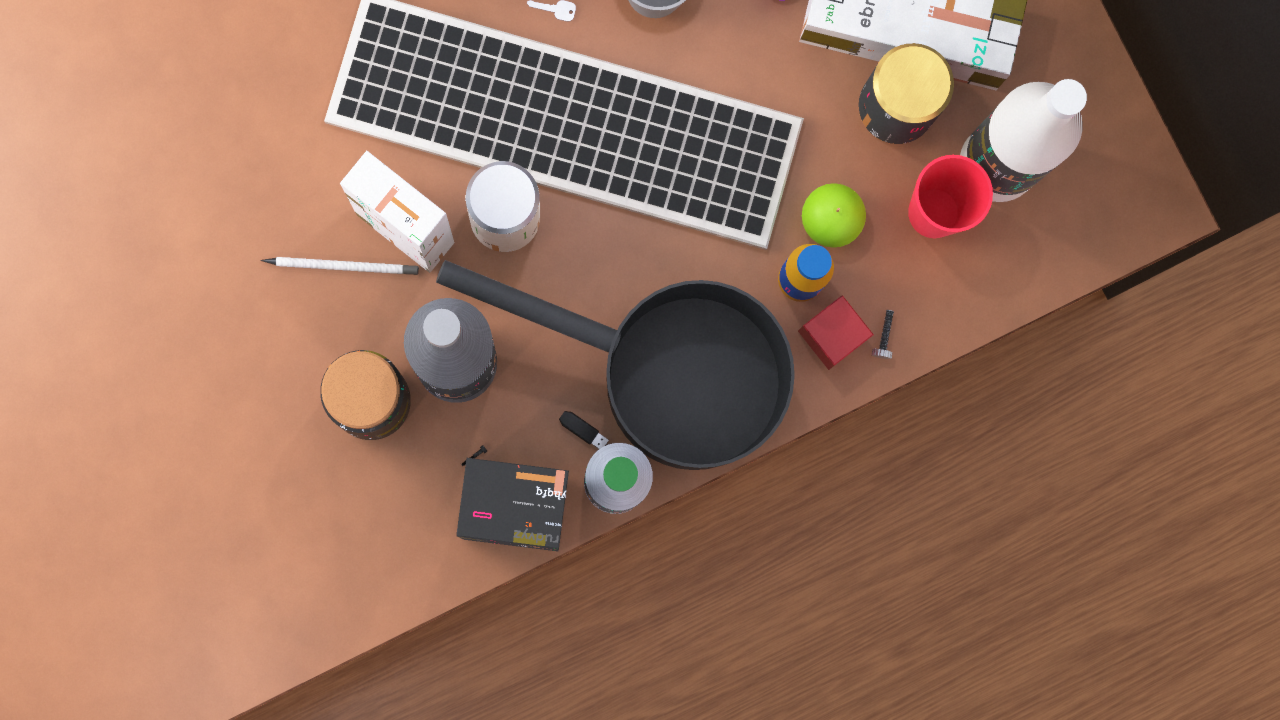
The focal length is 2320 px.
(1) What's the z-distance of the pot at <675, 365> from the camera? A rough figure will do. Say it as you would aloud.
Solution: Two hundred nineteen centimetres.
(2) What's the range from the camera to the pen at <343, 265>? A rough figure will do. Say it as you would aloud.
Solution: Two hundred eighteen centimetres.
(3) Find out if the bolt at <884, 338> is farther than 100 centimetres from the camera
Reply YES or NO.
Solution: YES.
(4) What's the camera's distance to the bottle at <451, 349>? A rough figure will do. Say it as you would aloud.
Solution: One hundred ninety-three centimetres.
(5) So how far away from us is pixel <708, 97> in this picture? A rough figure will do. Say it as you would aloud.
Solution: Two hundred twenty centimetres.
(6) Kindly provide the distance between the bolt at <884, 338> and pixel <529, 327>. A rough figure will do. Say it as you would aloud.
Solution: Thirty-three centimetres.
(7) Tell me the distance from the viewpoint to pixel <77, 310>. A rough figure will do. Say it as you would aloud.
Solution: Two hundred seventeen centimetres.
